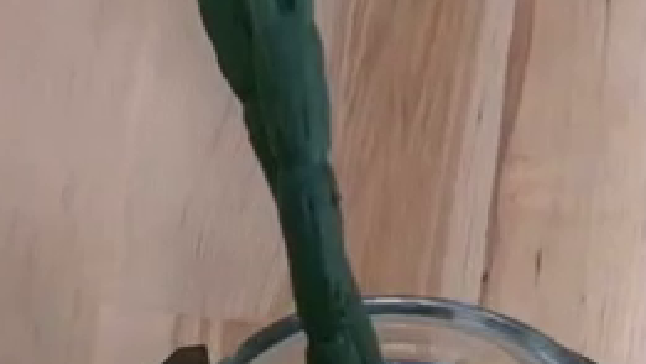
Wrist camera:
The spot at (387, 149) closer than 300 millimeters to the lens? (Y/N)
Y
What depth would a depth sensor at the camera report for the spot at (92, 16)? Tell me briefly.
Depth: 190 millimeters.
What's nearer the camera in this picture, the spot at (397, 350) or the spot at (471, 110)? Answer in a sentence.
The closer one is the spot at (397, 350).
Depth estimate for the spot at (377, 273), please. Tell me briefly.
Approximately 190 millimeters.
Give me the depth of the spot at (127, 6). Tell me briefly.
Looks like 191 millimeters.
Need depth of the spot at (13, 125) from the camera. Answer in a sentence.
It's 185 millimeters away.
